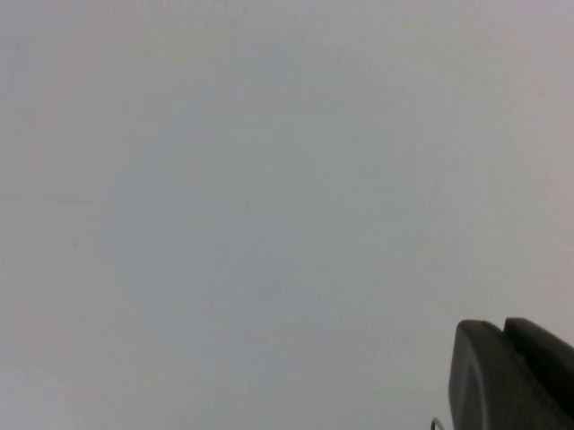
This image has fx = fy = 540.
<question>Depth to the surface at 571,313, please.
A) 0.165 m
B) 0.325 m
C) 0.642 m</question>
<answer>B</answer>
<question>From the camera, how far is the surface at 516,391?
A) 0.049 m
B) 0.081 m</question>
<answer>B</answer>
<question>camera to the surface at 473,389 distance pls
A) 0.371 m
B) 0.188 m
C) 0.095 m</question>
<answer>C</answer>
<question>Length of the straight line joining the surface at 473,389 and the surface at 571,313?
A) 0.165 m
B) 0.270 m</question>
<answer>B</answer>
